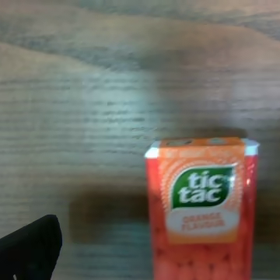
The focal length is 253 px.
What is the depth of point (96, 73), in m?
0.097
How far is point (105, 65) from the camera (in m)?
0.096
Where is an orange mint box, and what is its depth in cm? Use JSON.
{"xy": [202, 203], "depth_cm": 8.7}
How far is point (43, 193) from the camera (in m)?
0.105
